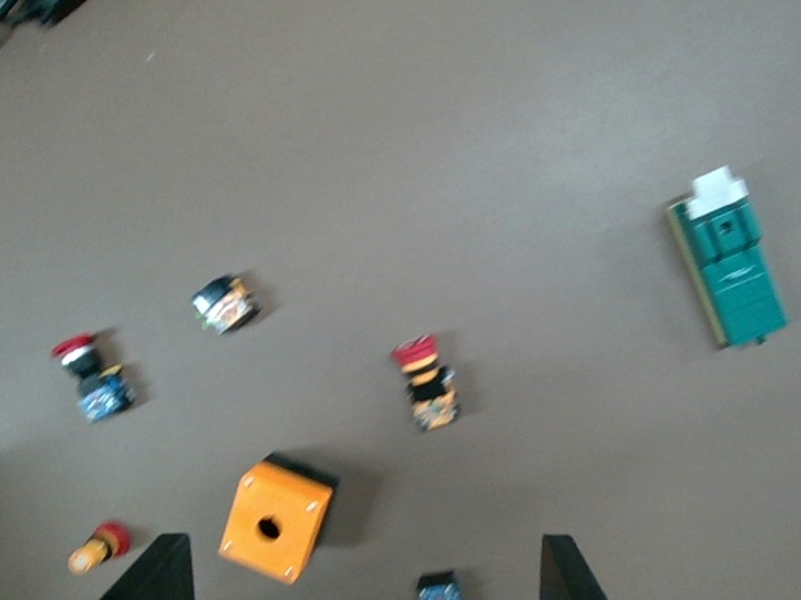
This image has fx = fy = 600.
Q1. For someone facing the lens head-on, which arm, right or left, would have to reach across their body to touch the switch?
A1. Right.

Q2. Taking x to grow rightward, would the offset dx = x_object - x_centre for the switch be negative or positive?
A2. Positive.

